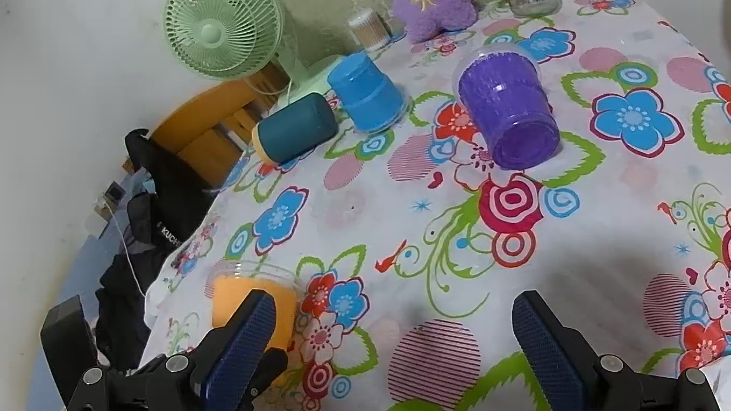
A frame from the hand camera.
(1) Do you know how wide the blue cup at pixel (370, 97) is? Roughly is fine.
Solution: 6 centimeters.
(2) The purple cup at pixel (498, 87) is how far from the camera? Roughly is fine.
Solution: 22 centimeters.
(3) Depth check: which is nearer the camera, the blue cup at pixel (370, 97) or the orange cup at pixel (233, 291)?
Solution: The orange cup.
